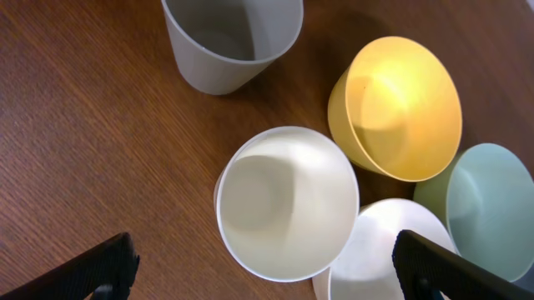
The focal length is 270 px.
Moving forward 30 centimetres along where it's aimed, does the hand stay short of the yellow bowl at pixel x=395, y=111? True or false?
false
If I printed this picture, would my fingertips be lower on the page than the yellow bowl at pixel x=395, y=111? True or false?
true
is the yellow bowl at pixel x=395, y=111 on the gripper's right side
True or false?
true
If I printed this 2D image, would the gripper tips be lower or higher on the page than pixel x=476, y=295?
higher
